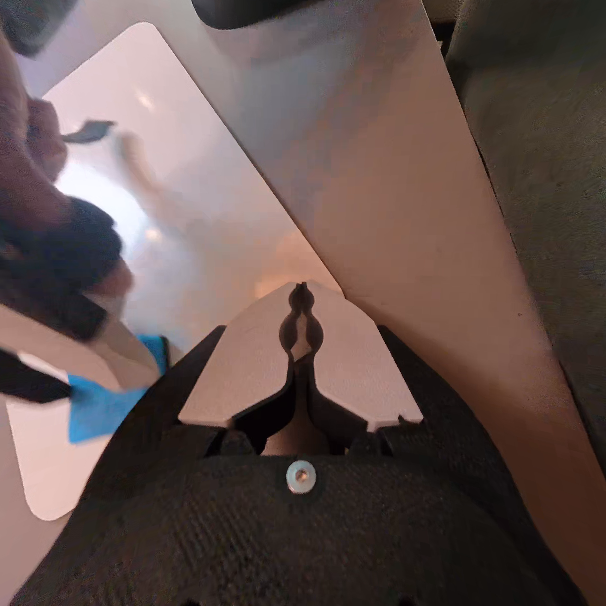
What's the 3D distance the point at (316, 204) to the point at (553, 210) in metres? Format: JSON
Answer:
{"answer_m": 0.113}
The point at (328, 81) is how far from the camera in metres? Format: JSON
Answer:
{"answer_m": 0.173}
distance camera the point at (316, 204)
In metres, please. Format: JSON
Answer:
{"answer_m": 0.158}
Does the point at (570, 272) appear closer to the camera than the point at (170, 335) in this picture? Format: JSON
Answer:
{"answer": true}
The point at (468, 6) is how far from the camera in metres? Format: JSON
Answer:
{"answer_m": 0.132}
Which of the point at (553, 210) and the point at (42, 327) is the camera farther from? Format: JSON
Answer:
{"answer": "point at (553, 210)"}
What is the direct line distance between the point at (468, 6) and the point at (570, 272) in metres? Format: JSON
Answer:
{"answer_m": 0.146}
